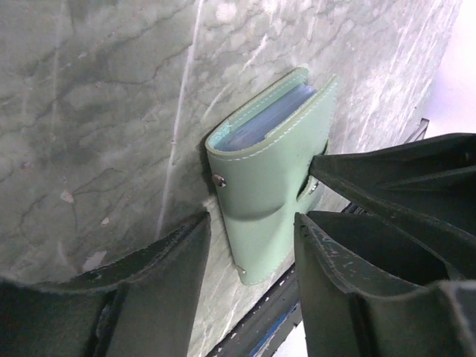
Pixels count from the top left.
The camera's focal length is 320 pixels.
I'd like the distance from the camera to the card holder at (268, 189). In camera coordinates, the card holder at (268, 189) has a depth of 14.1 centimeters.
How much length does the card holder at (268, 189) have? The estimate for the length of the card holder at (268, 189) is 11.5 centimeters.
